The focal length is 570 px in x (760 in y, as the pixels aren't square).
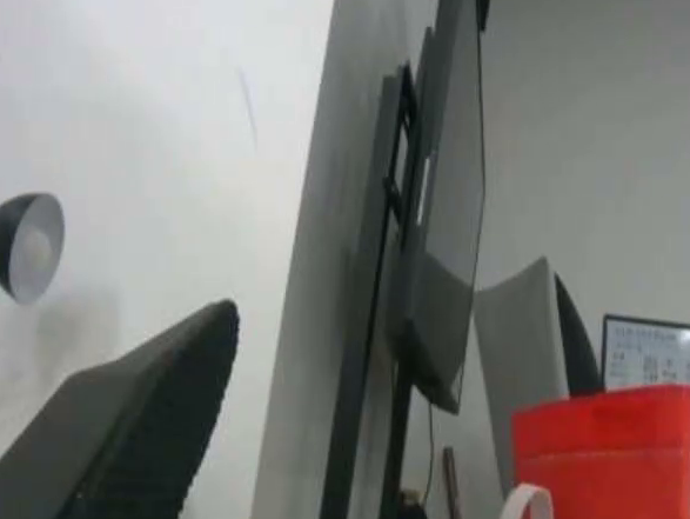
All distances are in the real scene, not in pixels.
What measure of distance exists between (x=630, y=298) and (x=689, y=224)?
445 millimetres

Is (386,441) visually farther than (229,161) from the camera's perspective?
Yes

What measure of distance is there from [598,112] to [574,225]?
543 mm

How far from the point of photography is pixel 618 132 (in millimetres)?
3035

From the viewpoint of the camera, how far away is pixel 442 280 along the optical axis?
1068mm

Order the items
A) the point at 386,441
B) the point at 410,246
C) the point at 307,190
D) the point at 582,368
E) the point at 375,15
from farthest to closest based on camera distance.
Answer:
the point at 582,368 > the point at 386,441 > the point at 375,15 > the point at 307,190 > the point at 410,246

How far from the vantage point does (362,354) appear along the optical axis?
3.393ft

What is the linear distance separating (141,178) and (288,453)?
0.448 m

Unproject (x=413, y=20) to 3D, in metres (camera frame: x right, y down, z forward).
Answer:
(0.200, -0.507, 1.652)

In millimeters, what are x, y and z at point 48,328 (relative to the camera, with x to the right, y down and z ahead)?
(-506, 93, 1064)

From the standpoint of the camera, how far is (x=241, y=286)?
3.215 feet

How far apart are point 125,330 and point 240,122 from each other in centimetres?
33.0

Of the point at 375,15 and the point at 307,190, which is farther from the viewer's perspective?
the point at 375,15

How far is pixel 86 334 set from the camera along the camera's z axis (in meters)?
1.041

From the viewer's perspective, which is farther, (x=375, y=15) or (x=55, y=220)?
(x=375, y=15)

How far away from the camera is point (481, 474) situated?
276.8 cm

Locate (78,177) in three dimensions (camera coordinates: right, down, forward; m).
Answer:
(-0.472, -0.108, 1.115)

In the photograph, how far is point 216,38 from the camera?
1.102 meters

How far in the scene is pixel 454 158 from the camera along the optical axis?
1.071 meters

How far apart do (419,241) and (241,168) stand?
1.150 ft

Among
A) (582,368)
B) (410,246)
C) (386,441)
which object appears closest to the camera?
(410,246)

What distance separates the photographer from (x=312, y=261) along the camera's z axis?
1.053 m

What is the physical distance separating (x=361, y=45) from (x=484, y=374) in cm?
112.7
